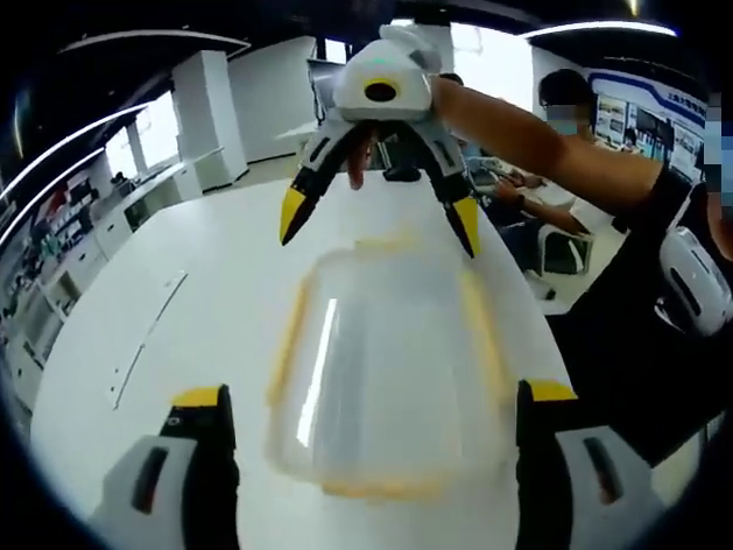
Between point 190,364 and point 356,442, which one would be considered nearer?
point 356,442

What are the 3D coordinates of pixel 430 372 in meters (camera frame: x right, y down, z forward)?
(0.061, 0.093, 0.218)

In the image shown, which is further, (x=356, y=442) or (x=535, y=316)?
(x=535, y=316)

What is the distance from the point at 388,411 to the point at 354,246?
0.256 meters

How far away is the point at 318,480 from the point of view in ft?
0.482

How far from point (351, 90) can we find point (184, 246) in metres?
0.536

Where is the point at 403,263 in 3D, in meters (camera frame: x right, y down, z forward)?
(0.052, -0.016, 0.343)

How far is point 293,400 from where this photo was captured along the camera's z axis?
0.207 m

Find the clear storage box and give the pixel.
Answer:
[383, 367]

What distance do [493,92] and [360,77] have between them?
499.3 cm

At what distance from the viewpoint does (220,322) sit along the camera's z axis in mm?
288

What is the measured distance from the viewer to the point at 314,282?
332 millimetres

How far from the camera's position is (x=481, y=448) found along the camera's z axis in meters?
0.153

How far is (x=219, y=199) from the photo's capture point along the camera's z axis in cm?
68.2

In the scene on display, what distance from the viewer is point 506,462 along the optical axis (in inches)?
5.37

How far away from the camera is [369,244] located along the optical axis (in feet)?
1.261

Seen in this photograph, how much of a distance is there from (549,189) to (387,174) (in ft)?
2.441

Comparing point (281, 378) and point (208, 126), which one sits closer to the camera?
point (281, 378)

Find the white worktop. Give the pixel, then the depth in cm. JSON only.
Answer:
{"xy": [168, 332], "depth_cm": 27.5}
